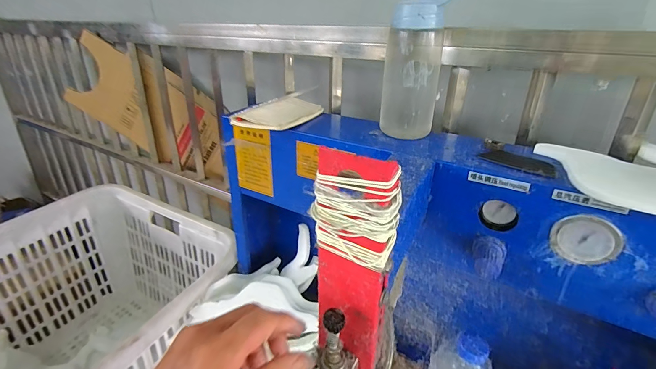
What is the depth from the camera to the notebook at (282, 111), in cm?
53.9
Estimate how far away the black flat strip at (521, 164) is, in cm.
38.7
